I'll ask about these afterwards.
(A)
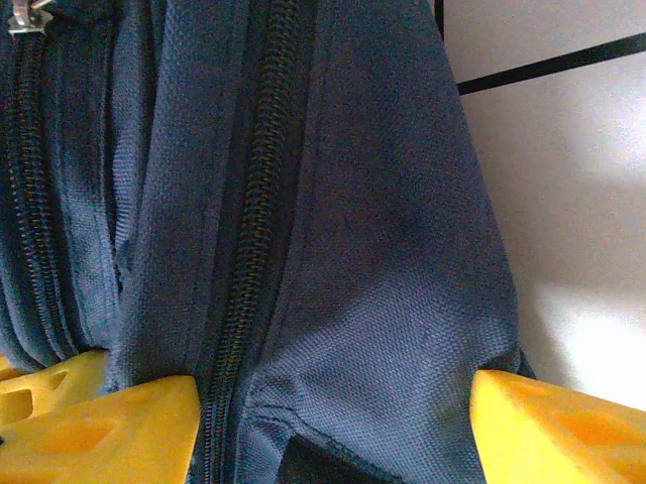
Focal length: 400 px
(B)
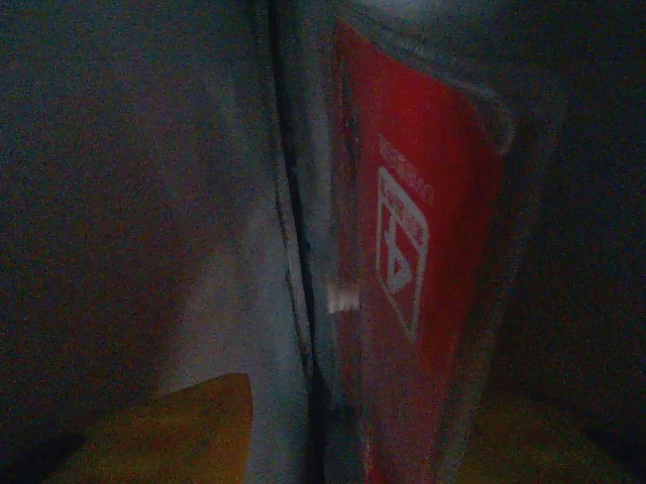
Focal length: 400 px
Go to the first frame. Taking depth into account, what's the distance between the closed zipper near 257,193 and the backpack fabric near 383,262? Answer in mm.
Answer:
34 mm
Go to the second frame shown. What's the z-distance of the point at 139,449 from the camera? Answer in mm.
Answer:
64 mm
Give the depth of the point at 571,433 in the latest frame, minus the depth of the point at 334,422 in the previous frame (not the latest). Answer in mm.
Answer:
-39 mm
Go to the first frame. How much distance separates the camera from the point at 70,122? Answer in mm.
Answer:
104 mm
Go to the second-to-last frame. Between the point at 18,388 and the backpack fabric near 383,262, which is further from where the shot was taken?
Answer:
the point at 18,388
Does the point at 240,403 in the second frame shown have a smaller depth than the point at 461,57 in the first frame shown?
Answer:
yes
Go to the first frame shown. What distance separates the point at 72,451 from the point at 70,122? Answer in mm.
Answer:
81 mm
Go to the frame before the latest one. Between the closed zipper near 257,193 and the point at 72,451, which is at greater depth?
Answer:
the closed zipper near 257,193
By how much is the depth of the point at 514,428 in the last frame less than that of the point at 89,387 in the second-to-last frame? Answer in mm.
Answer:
73 mm
